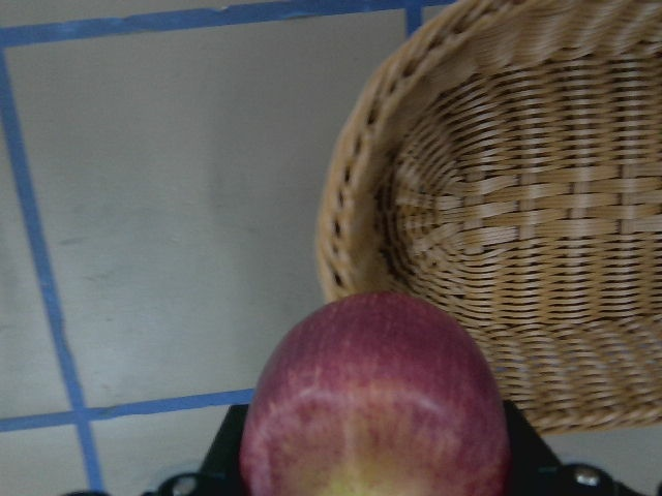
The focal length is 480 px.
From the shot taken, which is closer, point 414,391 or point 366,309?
point 414,391

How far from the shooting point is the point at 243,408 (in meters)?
0.147

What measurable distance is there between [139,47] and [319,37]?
0.101 meters

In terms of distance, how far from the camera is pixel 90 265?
0.296 m

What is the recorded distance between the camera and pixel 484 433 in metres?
0.128

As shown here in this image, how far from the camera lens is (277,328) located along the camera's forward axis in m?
0.319

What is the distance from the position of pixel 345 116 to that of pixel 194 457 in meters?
0.254

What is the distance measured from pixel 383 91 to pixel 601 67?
0.140 metres

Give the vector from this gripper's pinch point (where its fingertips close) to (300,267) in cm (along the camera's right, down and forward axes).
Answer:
(-3.3, -4.5, 14.9)

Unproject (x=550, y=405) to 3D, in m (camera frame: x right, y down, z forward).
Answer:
(0.128, 0.093, 0.282)

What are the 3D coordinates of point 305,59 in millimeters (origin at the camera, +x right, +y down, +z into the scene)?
(-16, -109, 277)

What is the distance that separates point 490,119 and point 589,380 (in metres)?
0.167

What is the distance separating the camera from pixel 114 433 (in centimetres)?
32.7

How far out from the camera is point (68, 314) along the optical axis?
11.94 inches

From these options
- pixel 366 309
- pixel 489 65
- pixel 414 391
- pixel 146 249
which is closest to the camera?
pixel 414 391

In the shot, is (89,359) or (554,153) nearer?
(554,153)

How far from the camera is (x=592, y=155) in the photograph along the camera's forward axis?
0.951 feet

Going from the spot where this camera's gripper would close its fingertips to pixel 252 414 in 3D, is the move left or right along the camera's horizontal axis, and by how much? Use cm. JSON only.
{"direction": "left", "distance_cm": 3.5}

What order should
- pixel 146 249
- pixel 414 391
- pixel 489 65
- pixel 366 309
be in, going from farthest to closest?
pixel 146 249, pixel 489 65, pixel 366 309, pixel 414 391

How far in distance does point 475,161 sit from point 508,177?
0.075ft

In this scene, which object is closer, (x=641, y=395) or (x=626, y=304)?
(x=641, y=395)

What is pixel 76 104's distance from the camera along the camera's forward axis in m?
0.272

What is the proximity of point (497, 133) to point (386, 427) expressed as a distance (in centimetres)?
21.0

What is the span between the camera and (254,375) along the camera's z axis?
1.069ft

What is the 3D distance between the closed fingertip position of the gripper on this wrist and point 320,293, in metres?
0.159

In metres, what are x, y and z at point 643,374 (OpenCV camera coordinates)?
(0.188, 0.077, 0.290)

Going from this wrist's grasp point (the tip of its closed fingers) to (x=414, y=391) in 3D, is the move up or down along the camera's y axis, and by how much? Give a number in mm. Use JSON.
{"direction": "up", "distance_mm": 19}
